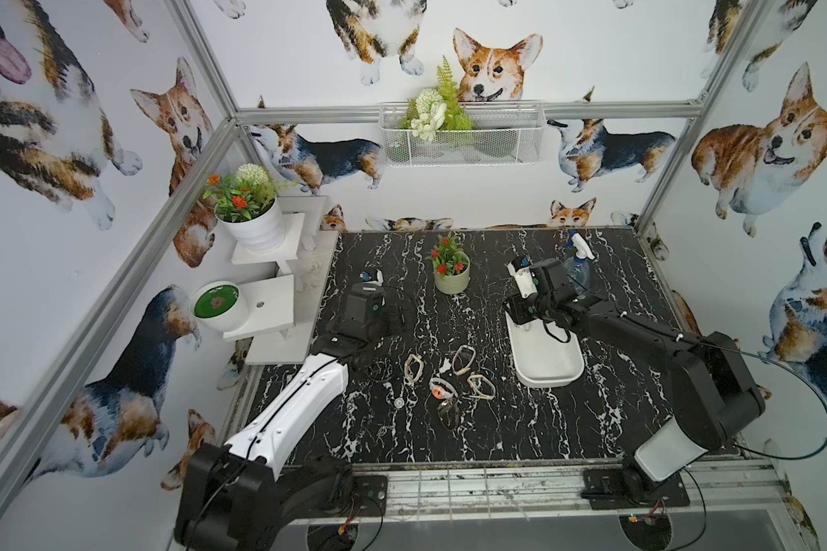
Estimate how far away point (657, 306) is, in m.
1.049
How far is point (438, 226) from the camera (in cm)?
127.9
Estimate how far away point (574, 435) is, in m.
0.830
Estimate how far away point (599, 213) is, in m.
1.251
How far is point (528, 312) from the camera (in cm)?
81.6
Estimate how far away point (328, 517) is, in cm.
71.2
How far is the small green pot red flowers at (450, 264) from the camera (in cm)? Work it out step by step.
Real size ≈ 10.3 cm
Opposite edges: (432, 264), (469, 264)
Size in the image = 469 − 432 = 37 px
Focal length ≈ 370 px
Distance from the camera = focal length × real size / size in the image = 370 × 10.3 / 37 = 103.0 cm
